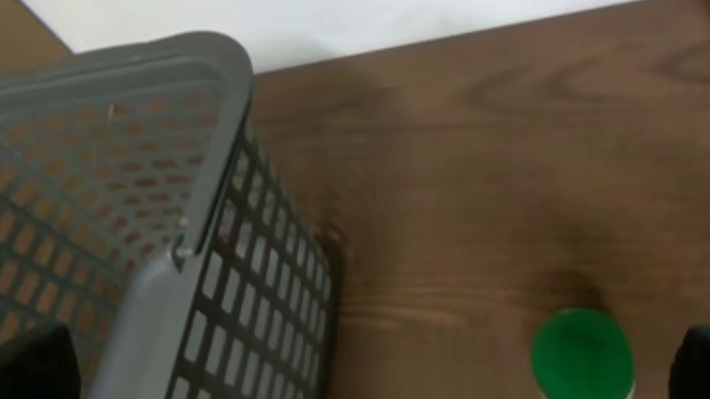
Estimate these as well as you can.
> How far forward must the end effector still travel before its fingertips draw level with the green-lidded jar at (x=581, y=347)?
0.241 m ahead.
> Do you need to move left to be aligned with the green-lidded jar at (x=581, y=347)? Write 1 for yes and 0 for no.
0
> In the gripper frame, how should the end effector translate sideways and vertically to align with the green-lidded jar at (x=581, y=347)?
Move the gripper 0.142 m to the right and 0.237 m down.
